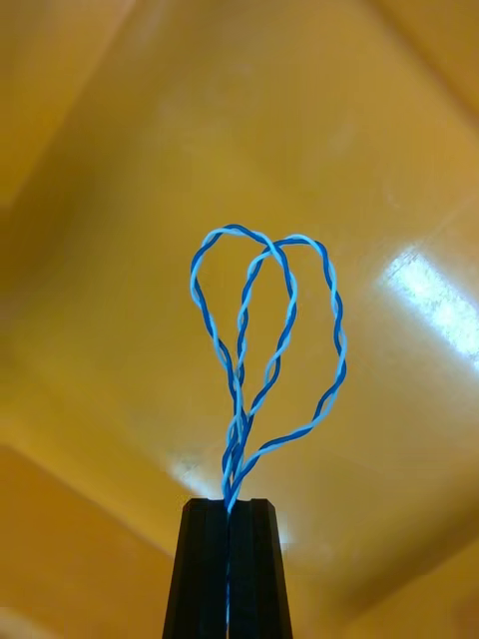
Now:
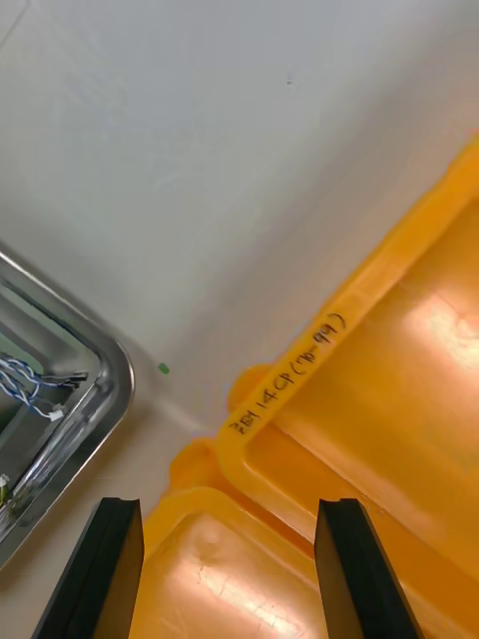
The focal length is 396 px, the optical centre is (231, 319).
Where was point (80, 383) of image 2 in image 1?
out of view
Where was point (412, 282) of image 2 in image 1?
[76, 219]
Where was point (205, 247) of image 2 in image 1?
out of view
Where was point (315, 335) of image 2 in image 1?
out of view
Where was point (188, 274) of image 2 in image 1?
out of view
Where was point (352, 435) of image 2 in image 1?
[38, 420]
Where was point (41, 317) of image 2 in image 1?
out of view
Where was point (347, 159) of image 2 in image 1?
out of view
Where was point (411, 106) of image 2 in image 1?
out of view
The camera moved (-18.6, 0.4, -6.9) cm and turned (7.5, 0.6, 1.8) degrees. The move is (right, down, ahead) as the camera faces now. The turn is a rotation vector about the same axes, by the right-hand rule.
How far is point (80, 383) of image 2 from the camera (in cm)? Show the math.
In image 1: out of view, so can't triangulate
Depth ≈ 26.8 cm
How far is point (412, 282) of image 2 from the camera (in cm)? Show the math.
In image 1: (76, 219)
Lens distortion: small
Without the rotation = (76, 219) rotated by (-7.5, -0.6, -1.8) degrees = (73, 277)
Shift in x = 73 - 412 = -339 px
Pixels from centre = 73 - 231 = -158 px
Depth = (focal length * move right - pixels from centre * move ahead) / shift = (396 * (-18.6) - (-158) * (-6.9)) / (-339) = (-7365.6 - 1090.2) / (-339) = -8455.8 / (-339) = 24.9 cm
